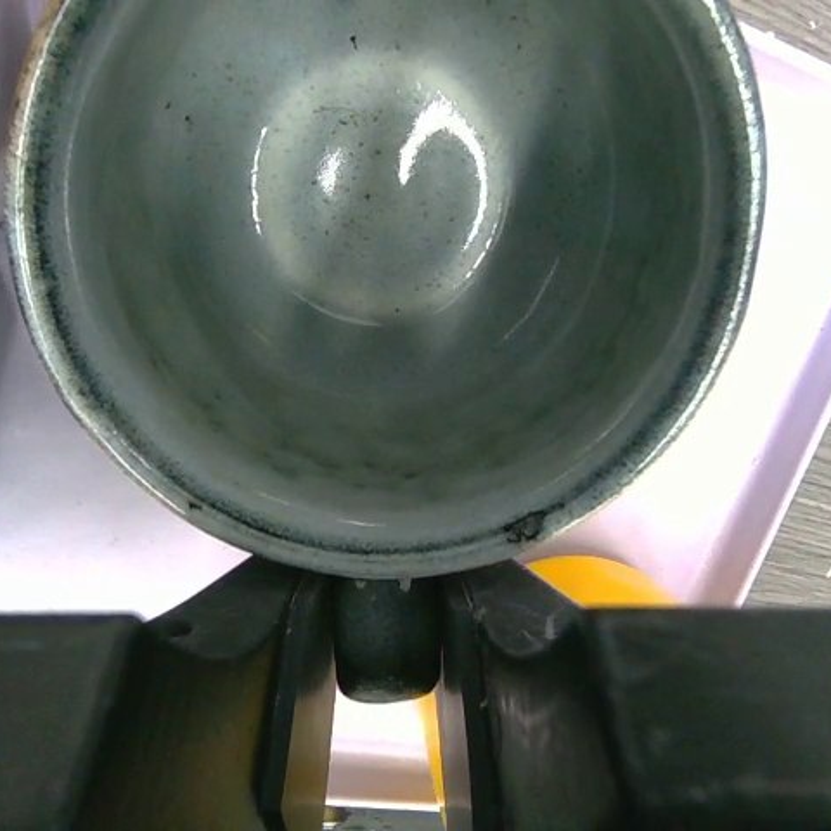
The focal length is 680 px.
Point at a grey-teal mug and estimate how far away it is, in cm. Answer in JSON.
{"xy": [383, 276], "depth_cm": 12.3}
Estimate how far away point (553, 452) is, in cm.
9.5
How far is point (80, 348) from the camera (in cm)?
7.5
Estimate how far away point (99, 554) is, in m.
0.168
